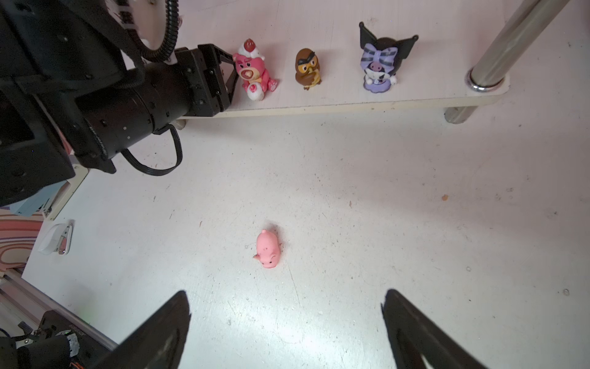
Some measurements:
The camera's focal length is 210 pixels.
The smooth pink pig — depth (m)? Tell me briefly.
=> 0.286m.
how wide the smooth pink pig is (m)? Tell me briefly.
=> Close to 0.034m.
